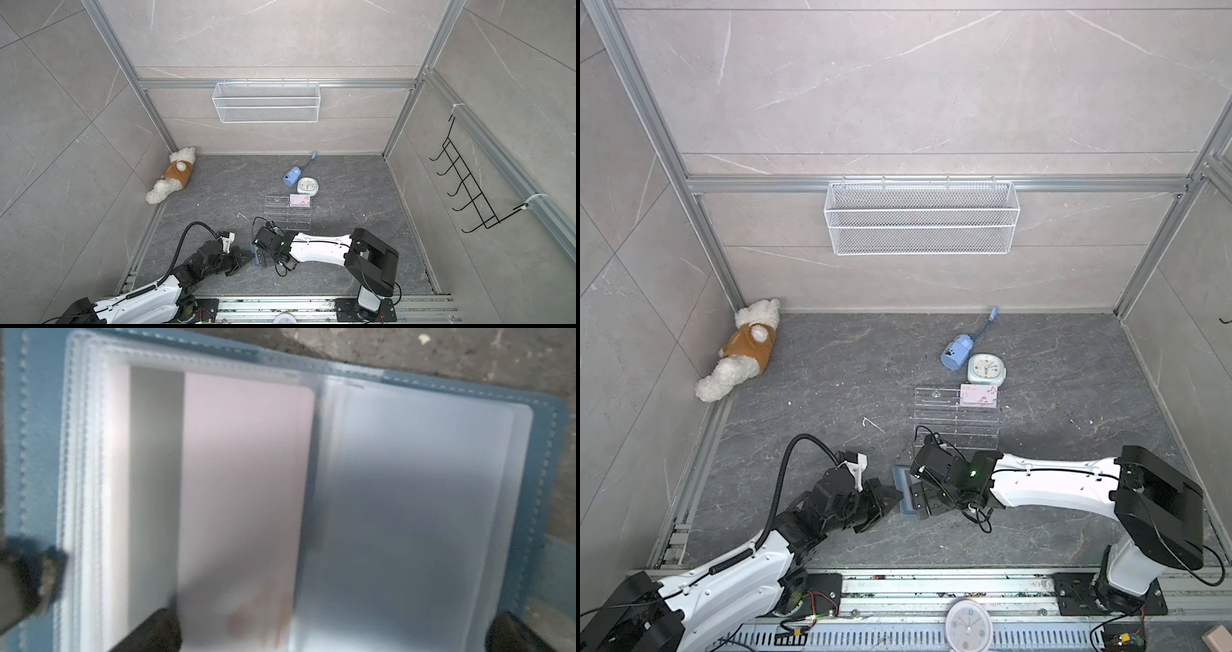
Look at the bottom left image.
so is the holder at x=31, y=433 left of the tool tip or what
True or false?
True.
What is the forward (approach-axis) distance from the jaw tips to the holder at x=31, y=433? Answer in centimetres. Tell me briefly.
1.1 centimeters in the pointing direction.
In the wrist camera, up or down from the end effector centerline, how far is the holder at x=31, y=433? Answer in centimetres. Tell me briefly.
Just 5.4 centimeters up.
